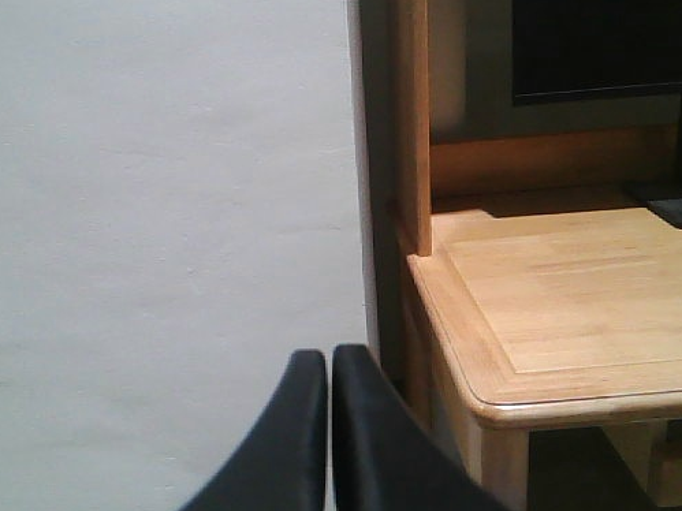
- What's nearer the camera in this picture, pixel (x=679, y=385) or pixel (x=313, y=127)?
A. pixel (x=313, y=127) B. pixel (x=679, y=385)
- B
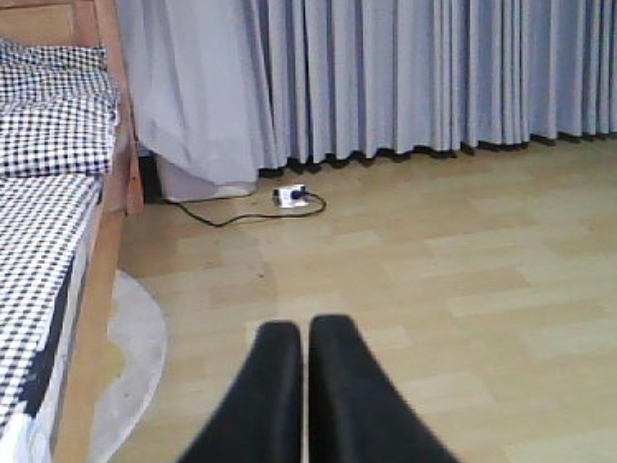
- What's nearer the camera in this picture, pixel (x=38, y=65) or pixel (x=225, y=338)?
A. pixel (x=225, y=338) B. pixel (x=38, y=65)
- A
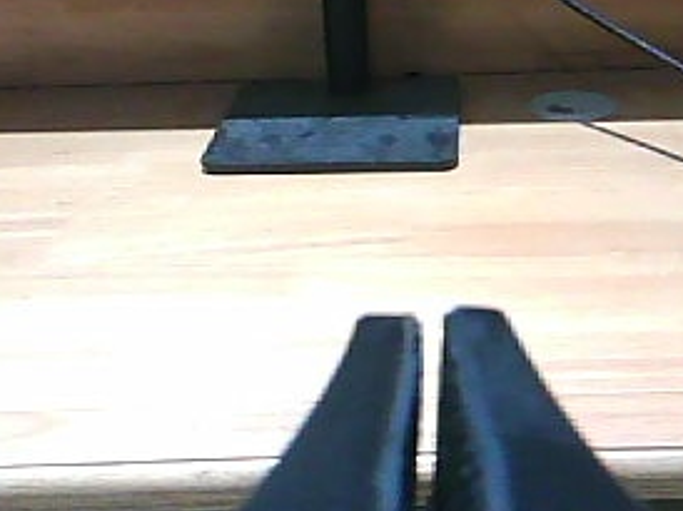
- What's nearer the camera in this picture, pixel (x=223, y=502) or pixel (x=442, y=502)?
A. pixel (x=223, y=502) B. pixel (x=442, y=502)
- B
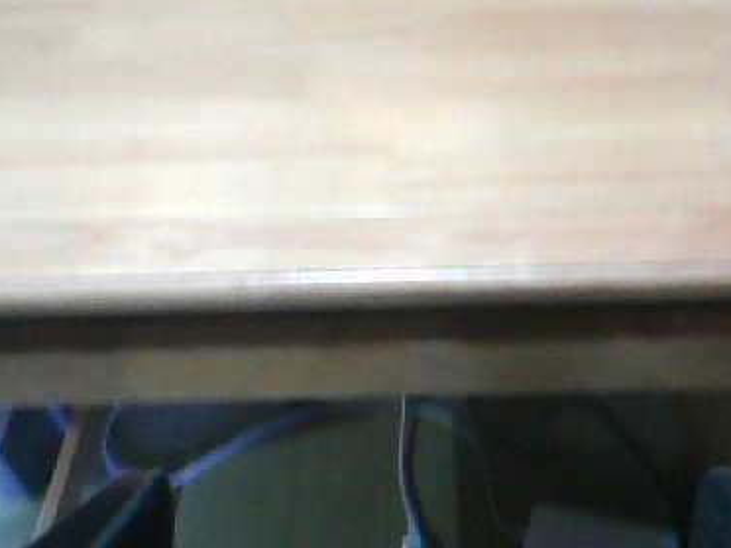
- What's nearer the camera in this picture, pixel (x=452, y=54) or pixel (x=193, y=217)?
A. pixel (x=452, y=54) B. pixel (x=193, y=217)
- B
